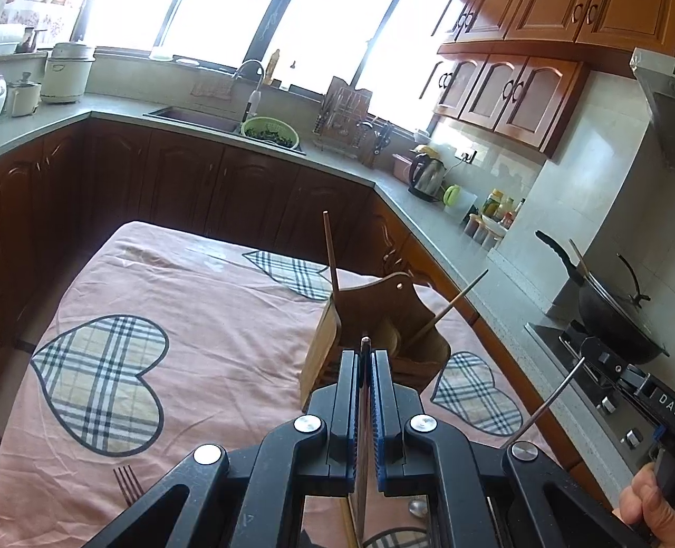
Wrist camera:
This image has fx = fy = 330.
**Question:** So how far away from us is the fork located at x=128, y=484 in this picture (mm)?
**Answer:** 230

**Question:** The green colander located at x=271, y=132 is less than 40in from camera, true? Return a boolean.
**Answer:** false

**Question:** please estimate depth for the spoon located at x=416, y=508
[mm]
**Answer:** 311

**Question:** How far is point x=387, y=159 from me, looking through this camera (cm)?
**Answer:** 209.4

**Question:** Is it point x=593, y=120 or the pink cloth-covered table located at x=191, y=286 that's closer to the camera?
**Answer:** pink cloth-covered table located at x=191, y=286

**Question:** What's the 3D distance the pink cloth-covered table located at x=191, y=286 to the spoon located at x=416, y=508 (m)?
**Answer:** 0.466

